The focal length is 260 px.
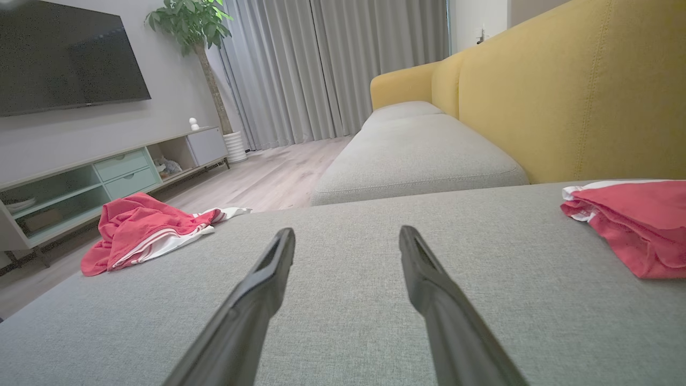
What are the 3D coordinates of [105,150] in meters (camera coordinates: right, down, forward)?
(-1.938, -0.520, 2.089)

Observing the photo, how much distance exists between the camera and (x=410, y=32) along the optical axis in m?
3.09

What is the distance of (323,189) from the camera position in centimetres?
72.8

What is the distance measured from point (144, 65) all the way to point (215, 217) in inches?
115.57

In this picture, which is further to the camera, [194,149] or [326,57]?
[326,57]

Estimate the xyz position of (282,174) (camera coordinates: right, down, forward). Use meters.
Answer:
(-0.542, -0.359, 2.362)

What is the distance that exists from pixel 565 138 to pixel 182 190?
2.84 metres

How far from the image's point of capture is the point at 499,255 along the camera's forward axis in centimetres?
26.6

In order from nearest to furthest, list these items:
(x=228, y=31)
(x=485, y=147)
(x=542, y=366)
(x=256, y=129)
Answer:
(x=542, y=366) < (x=485, y=147) < (x=228, y=31) < (x=256, y=129)

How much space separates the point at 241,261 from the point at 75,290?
285 millimetres

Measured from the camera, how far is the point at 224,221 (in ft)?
1.76

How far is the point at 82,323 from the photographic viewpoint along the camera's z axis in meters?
0.31

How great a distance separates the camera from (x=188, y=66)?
300.1cm

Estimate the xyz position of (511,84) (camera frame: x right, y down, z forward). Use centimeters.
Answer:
(48.6, -37.6, 75.0)

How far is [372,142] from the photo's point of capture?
1.01 m

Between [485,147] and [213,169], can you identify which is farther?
[213,169]

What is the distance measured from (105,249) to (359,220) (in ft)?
1.46

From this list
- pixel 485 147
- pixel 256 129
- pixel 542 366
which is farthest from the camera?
pixel 256 129

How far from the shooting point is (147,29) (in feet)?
8.23

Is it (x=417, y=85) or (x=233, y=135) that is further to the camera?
(x=233, y=135)

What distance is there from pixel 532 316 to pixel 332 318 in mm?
162

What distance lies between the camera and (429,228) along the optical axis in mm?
338

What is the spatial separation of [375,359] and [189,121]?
347.2 cm
